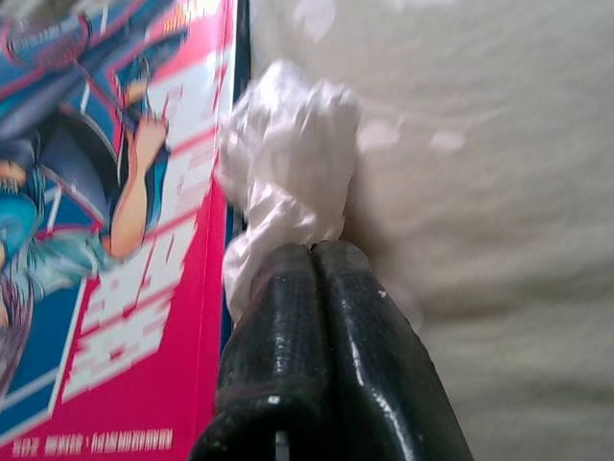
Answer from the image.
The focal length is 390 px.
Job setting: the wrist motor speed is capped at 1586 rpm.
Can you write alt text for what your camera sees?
Black gripper jaws at a crumpled white wad, beside a colorful illustrated cover on a pale beige surface.
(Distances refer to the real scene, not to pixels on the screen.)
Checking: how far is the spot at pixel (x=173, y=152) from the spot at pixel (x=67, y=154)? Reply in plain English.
They're about 0.05 m apart.
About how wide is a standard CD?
A standard CD is about 12 centimeters across.
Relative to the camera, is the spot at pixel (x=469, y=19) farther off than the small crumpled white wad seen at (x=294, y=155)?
Yes.
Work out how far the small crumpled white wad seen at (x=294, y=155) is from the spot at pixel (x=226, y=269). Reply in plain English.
0.04 m
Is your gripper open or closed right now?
It looks closed.
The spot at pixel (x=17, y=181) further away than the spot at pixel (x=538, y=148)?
Yes.
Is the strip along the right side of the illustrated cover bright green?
No, that strip of the cover is pinkish red.
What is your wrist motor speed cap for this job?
1586 rpm
